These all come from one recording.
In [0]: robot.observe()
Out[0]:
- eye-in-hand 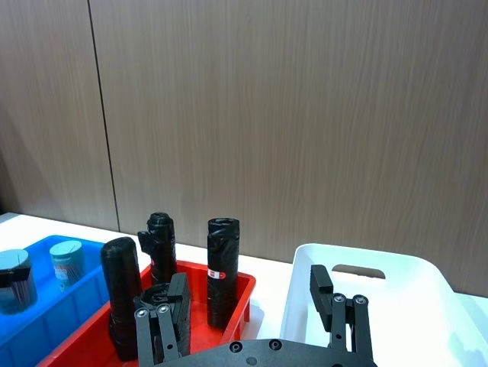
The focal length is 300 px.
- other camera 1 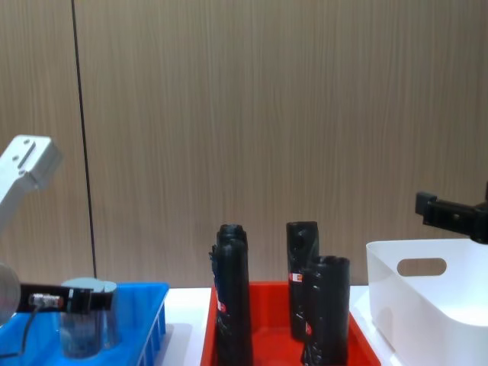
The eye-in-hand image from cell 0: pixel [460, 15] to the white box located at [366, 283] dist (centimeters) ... 41
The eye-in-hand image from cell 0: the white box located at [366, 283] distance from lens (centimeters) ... 46
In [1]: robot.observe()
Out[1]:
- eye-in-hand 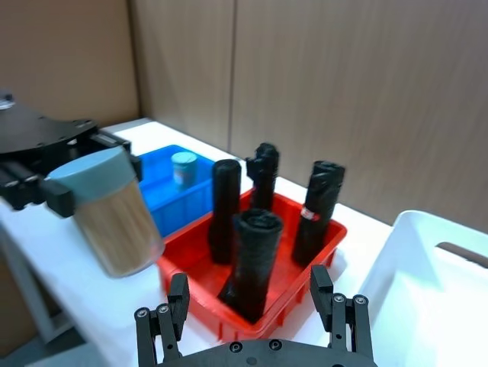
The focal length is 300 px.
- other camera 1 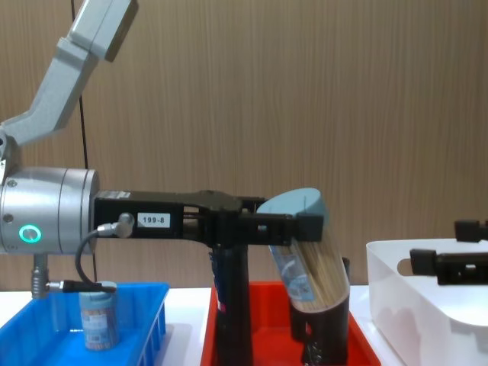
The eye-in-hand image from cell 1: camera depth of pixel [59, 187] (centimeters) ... 17
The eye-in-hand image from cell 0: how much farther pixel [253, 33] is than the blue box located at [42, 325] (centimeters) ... 13
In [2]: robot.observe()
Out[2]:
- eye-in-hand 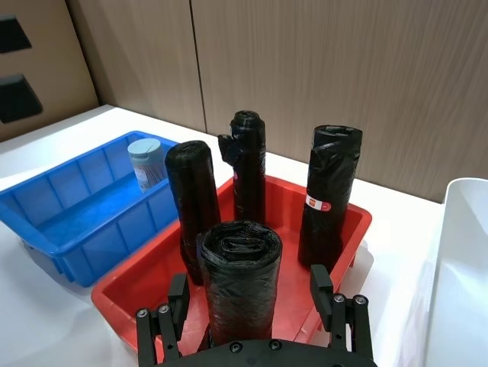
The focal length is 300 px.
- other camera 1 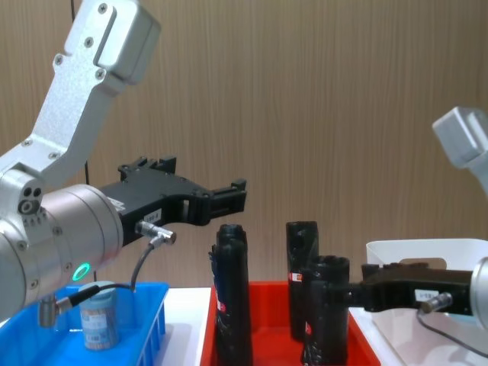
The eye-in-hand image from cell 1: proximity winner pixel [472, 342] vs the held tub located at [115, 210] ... held tub located at [115, 210]
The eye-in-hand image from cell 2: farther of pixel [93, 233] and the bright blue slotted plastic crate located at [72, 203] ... bright blue slotted plastic crate located at [72, 203]
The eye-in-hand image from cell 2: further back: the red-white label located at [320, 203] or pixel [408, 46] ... pixel [408, 46]
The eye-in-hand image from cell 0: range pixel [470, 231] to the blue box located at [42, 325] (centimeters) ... 66
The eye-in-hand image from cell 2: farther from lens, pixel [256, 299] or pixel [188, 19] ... pixel [188, 19]
